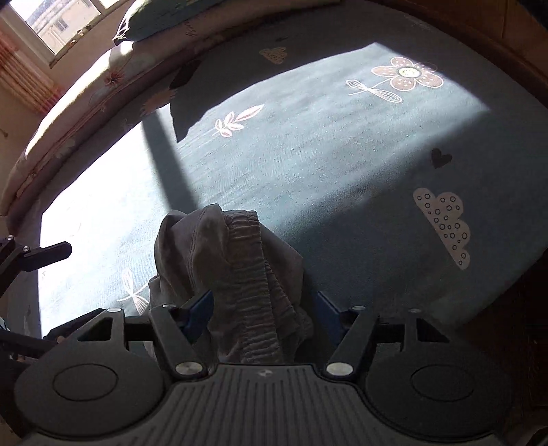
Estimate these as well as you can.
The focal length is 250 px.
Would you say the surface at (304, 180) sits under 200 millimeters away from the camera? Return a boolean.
false
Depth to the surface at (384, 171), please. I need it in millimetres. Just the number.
345
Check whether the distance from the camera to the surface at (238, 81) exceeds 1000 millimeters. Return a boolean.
false
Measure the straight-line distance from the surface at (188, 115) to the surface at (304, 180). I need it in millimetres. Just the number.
372
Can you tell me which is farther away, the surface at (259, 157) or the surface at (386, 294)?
surface at (259, 157)
